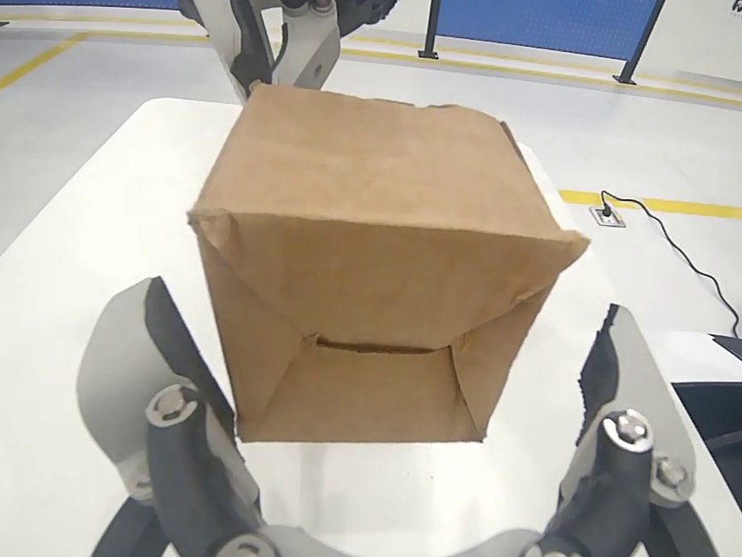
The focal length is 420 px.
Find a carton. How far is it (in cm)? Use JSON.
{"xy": [376, 245], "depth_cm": 8.2}
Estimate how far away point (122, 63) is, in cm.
221.3
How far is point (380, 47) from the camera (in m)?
2.786
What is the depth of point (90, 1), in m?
2.475
